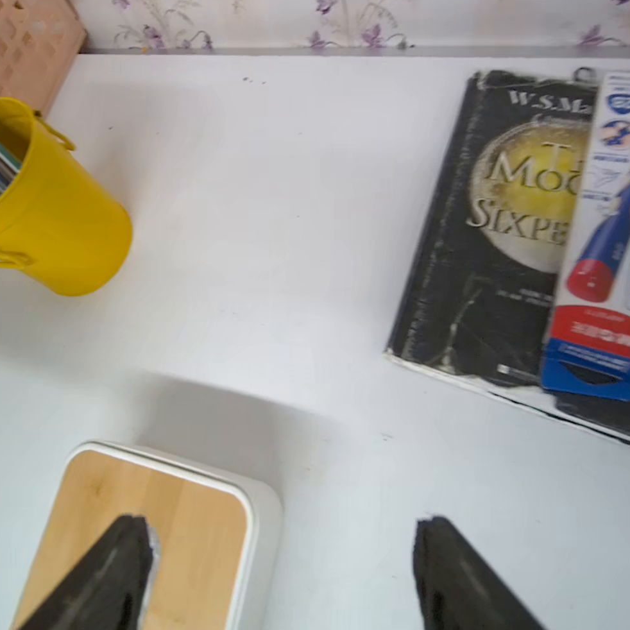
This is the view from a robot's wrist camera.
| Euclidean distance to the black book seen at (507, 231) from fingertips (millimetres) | 259 |
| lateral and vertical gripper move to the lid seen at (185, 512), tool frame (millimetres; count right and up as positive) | [-48, -110] |
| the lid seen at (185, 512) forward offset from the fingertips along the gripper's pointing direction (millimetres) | 93 |
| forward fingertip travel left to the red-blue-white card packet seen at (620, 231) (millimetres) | 178 |
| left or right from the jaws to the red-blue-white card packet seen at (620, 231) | right |
